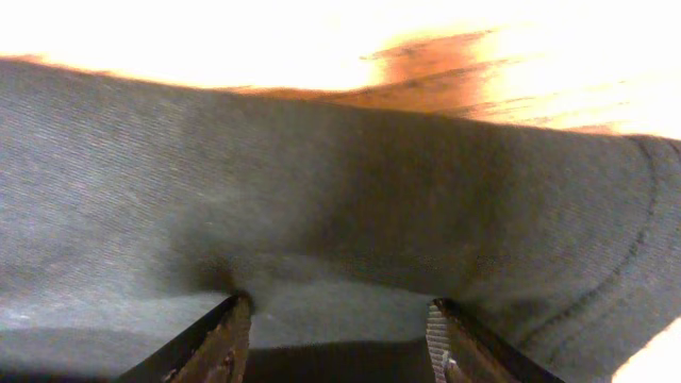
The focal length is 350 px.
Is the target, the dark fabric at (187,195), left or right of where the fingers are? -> Left.
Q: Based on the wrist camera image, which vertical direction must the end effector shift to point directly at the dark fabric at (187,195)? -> Up.
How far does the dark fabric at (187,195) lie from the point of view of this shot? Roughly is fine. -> 8 centimeters.
